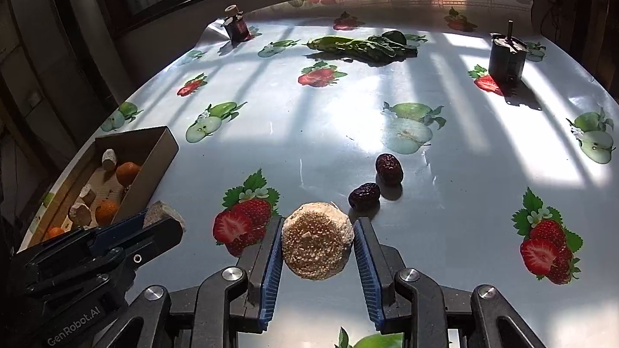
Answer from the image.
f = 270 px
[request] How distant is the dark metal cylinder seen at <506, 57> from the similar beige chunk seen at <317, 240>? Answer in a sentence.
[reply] The actual distance between the similar beige chunk seen at <317, 240> and the dark metal cylinder seen at <506, 57> is close to 36.8 cm.
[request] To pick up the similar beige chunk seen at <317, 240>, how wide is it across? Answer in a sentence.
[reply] In reality, the similar beige chunk seen at <317, 240> is 2.9 cm wide.
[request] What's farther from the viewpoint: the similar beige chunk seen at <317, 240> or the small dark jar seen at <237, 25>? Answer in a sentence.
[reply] Between the similar beige chunk seen at <317, 240> and the small dark jar seen at <237, 25>, the one lying at greater depth is the small dark jar.
